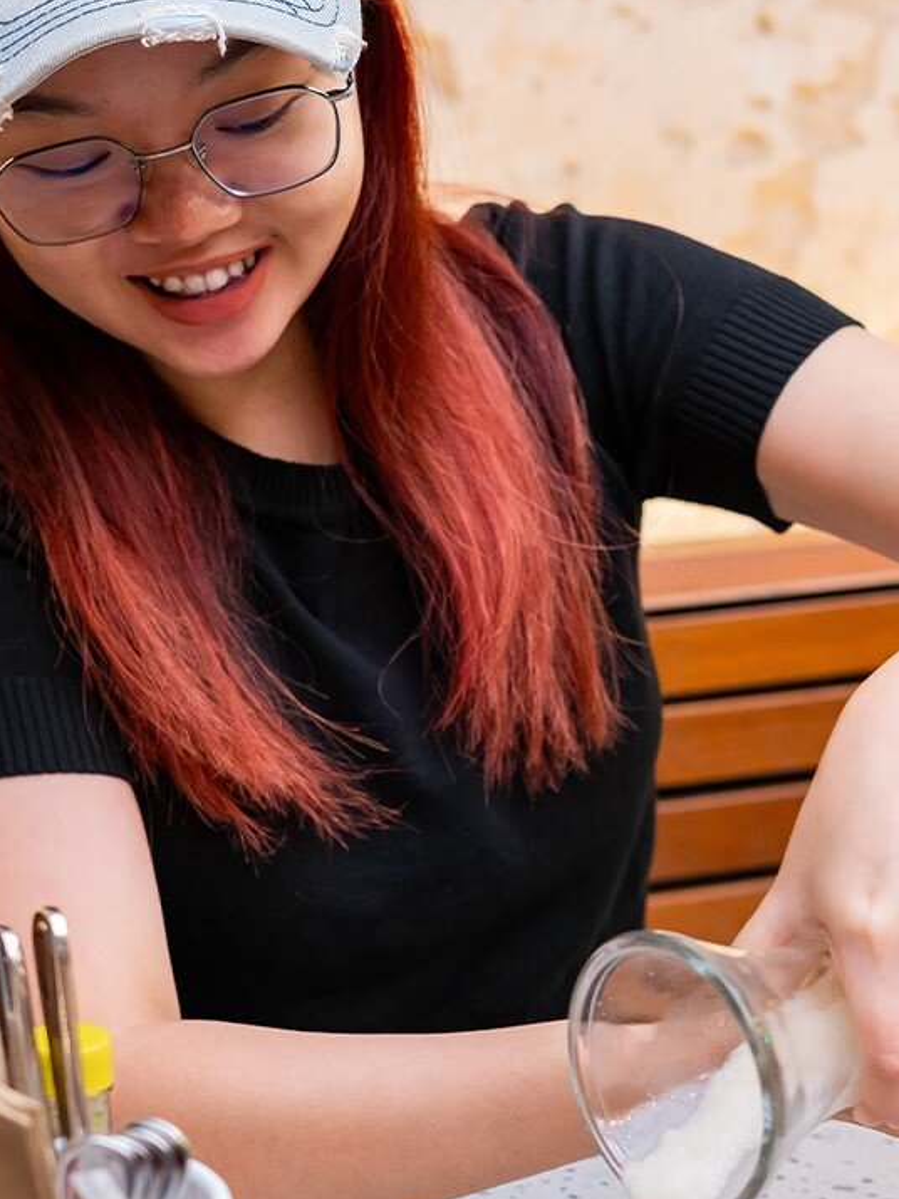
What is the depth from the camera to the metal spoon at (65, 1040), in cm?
75.4
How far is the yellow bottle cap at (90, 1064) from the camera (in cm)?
79.5
